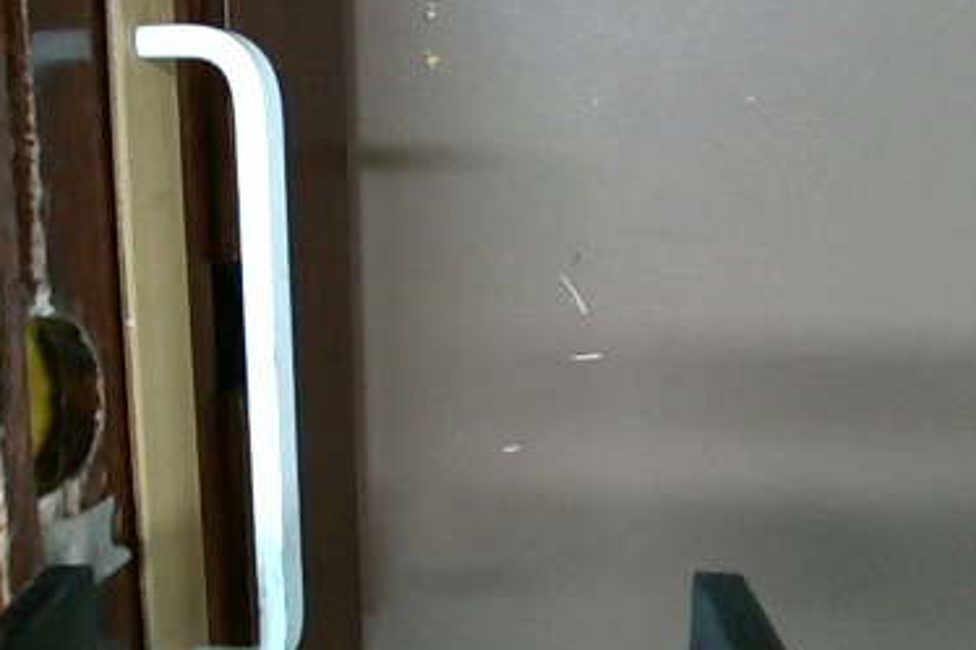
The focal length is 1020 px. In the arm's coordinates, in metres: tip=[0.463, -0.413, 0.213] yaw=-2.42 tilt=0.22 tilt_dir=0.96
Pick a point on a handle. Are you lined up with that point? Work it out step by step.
Handle: pixel (257, 361)
Spot straight below the gripper: (561, 295)
Offset right in the picture ~ -0.052 m
Offset up in the picture ~ 0.019 m (as if seen from straight overhead; perspective puts the point's pixel below the landing spot)
Picture right, in the arm's axes = (cos(yaw), sin(yaw)) = (cos(-2.42), sin(-2.42)) = (-0.751, -0.661)
Picture up, in the arm's axes = (-sin(yaw), cos(yaw)) = (0.661, -0.751)
Move = offset right * picture right + offset up * picture up = -0.052 * (-0.751, -0.661) + 0.019 * (0.661, -0.751) = (0.052, 0.020) m
Target = tip + move = (0.463, -0.413) + (0.052, 0.020) = (0.515, -0.393) m
Distance to move = sqrt(0.052**2 + 0.020**2) = 0.056 m
Lined up (within 0.02 m)? 0.056 >= 0.02, so no
